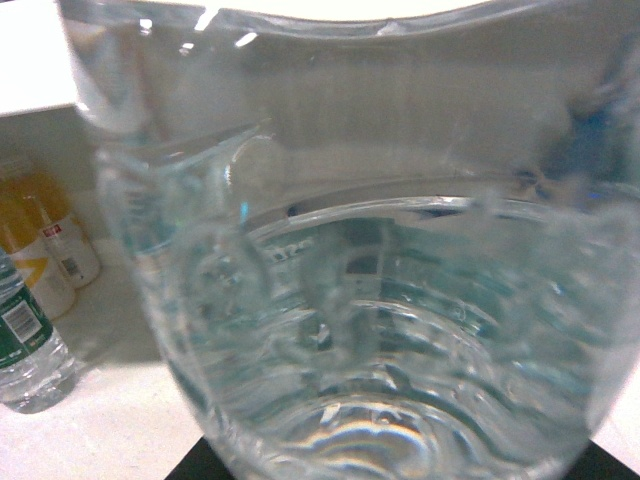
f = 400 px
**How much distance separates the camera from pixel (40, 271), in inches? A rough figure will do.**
15 inches

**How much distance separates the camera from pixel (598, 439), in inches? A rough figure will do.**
9 inches

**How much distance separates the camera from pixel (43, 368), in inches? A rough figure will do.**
12 inches

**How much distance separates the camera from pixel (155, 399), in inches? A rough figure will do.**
14 inches

